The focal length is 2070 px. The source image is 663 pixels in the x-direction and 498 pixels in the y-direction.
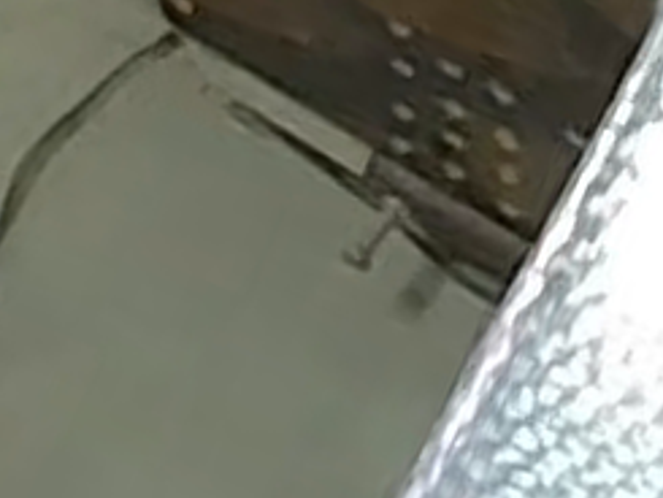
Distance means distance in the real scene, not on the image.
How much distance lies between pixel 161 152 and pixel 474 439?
0.921 m

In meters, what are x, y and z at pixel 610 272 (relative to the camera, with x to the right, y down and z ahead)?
(0.088, 0.007, 0.652)

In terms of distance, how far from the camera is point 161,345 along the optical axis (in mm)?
1492

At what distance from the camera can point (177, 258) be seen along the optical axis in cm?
151.2

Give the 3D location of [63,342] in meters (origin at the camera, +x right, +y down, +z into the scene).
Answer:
(-0.192, 0.067, 1.519)

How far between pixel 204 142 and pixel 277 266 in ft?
0.418

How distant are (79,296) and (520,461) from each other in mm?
907

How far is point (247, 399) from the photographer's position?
145.4 centimetres

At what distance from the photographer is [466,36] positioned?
47.96 inches

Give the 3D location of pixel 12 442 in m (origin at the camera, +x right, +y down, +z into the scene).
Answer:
(-0.225, 0.137, 1.499)

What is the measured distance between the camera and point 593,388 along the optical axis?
652mm

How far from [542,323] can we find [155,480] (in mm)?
835

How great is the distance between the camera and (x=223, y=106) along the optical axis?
5.192 feet

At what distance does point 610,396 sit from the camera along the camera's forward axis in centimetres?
65.0

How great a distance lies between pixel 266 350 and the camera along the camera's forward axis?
4.794ft

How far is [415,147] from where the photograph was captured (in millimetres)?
1311
